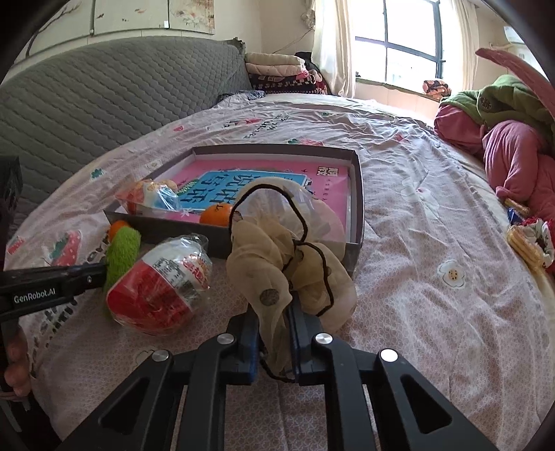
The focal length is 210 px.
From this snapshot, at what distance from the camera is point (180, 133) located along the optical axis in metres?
0.540

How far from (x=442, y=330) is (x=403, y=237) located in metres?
0.104

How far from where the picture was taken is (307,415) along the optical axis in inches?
3.47

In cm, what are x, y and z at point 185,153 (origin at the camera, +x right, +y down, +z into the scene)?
(-17.2, -16.9, 35.5)

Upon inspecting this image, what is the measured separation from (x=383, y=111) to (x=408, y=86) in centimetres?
191.4

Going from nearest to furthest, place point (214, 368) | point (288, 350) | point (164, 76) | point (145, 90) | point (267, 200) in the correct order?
1. point (214, 368)
2. point (288, 350)
3. point (267, 200)
4. point (145, 90)
5. point (164, 76)

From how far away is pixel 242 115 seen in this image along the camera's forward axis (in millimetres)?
653

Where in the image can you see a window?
(399, 45)

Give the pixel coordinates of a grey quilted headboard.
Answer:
(86,104)

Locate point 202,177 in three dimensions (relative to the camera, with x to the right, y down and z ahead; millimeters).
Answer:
(-118, -105, 318)

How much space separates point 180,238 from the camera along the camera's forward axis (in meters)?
0.134

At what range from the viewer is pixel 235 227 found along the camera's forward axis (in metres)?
0.112

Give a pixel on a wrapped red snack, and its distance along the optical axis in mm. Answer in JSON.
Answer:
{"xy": [160, 280], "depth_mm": 102}

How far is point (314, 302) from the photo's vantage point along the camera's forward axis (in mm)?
104

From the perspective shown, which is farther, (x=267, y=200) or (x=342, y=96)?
(x=342, y=96)

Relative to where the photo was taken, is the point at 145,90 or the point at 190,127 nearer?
the point at 190,127

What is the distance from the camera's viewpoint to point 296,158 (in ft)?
1.081

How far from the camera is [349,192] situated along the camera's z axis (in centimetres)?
24.9

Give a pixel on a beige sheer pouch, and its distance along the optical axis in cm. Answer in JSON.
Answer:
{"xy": [288, 263], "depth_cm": 10.8}

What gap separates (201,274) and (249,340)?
58 mm

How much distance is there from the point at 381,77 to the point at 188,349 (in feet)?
11.875
